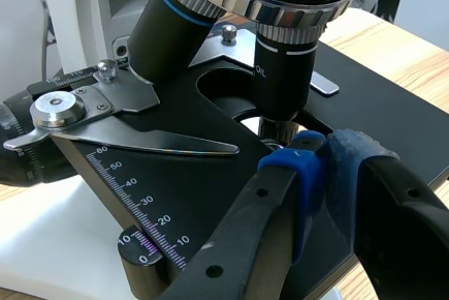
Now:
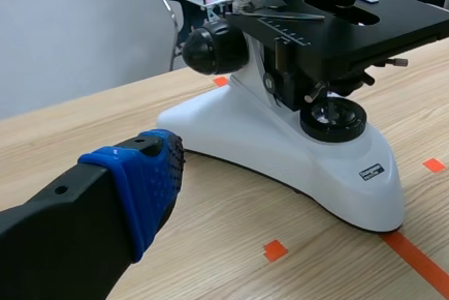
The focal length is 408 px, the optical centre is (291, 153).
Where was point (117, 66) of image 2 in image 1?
out of view
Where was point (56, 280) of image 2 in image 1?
on the gripper
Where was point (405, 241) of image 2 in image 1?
out of view
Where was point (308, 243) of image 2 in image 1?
out of view
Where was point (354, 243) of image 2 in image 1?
out of view
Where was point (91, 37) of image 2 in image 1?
out of view
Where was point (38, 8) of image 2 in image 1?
out of view
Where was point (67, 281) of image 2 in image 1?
on the gripper
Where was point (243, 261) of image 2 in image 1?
out of view
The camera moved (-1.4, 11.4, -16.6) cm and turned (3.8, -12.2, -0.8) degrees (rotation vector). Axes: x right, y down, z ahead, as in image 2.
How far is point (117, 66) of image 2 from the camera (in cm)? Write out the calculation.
Same point in image 1: out of view, so can't triangulate
Depth ≈ 153.6 cm
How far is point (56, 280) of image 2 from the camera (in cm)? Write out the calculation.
Same point in image 1: it moves with the camera, so can't triangulate
Depth ≈ 7.7 cm
